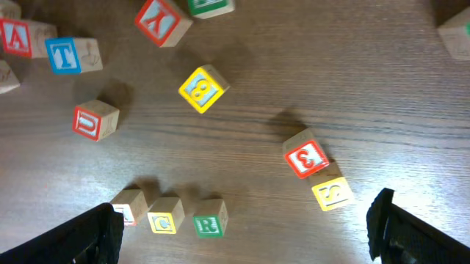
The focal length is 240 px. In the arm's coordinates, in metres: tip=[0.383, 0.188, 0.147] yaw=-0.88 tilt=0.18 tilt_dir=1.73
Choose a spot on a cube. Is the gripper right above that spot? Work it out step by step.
Cube: pixel (206, 85)
Spot straight below the gripper: (258, 115)
Error right in the picture ~ -0.044 m
Error up in the picture ~ 0.034 m
Picture right, in the arm's axes = (cos(yaw), sin(yaw)) = (cos(-0.88), sin(-0.88)) = (0.637, -0.771)
Picture up, in the arm's axes = (-sin(yaw), cos(yaw)) = (0.771, 0.637)
Move = error right * picture right + error up * picture up = -0.044 * (0.637, -0.771) + 0.034 * (0.771, 0.637) = (-0.002, 0.056) m
New position = tip + move = (0.383, 0.188) + (-0.002, 0.056) = (0.381, 0.244) m
Length of the move = sqrt((-0.002)**2 + 0.056**2) = 0.056 m
Lined up (within 0.02 m)? 0.056 >= 0.02, so no
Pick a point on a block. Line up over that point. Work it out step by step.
Block: pixel (162, 21)
Spot straight below the gripper: (258, 115)
Error right in the picture ~ -0.079 m
Error up in the picture ~ 0.085 m
Picture right, in the arm's axes = (cos(yaw), sin(yaw)) = (cos(-0.88), sin(-0.88)) = (0.637, -0.771)
Picture up, in the arm's axes = (-sin(yaw), cos(yaw)) = (0.771, 0.637)
Move = error right * picture right + error up * picture up = -0.079 * (0.637, -0.771) + 0.085 * (0.771, 0.637) = (0.015, 0.115) m
New position = tip + move = (0.383, 0.188) + (0.015, 0.115) = (0.398, 0.303) m
Length of the move = sqrt(0.015**2 + 0.115**2) = 0.116 m
Already lined up (within 0.02 m)? 0.116 >= 0.02, so no
